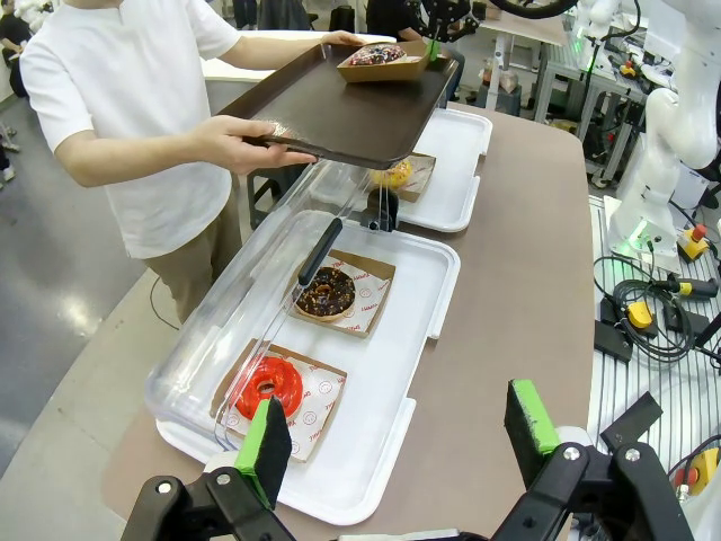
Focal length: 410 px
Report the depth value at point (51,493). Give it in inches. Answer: 42.3
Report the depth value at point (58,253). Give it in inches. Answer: 73.5
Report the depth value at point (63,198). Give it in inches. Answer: 85.9
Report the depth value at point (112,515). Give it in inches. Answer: 42.1
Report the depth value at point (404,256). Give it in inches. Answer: 26.2
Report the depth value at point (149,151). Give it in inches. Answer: 19.5
